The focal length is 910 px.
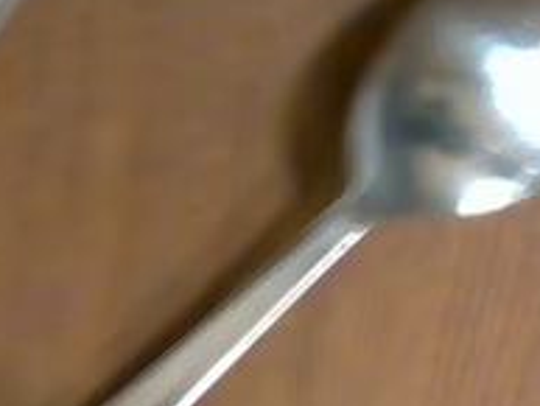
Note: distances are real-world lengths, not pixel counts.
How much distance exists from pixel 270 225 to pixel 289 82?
30 mm

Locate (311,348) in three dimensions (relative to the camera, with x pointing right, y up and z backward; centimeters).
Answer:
(0.8, -3.2, -20.3)

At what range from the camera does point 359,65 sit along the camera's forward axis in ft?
0.627

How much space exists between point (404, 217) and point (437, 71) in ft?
0.097

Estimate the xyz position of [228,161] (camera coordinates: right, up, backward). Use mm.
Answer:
(-10, 9, -196)

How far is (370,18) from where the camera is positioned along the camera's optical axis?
0.621ft

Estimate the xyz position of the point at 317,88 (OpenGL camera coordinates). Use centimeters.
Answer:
(0.9, 2.3, -19.2)

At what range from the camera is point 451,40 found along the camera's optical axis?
0.183m

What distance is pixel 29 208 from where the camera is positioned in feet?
0.653

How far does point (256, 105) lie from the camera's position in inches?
7.61

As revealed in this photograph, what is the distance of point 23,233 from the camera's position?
200mm

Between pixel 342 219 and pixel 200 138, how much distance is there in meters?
0.034

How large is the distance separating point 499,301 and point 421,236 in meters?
0.021

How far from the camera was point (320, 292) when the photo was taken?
20.0 cm

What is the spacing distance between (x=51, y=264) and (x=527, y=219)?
0.099 meters

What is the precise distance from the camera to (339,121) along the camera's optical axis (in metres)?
0.194

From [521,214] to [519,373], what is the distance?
34mm

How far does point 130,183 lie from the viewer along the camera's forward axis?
0.197 meters
